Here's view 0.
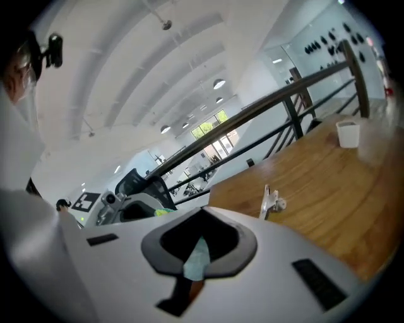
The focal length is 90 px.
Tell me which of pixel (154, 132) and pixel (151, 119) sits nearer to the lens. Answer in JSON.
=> {"answer": "pixel (151, 119)"}
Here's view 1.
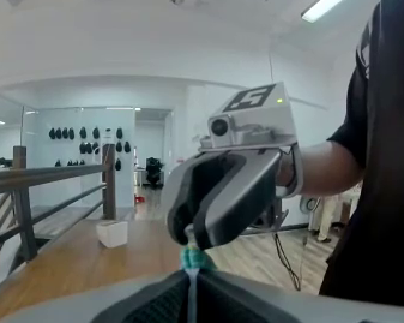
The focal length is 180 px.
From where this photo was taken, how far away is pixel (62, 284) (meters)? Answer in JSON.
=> {"answer_m": 0.33}
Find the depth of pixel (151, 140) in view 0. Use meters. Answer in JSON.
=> {"answer_m": 5.52}
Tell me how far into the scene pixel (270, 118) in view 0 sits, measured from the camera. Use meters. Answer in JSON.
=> {"answer_m": 1.71}
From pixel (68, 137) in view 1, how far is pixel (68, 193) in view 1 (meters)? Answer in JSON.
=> {"answer_m": 1.29}
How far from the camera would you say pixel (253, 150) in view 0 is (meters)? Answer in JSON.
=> {"answer_m": 2.04}
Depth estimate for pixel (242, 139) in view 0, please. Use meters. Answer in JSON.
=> {"answer_m": 2.02}
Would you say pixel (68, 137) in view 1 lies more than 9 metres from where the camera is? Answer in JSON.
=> {"answer": false}
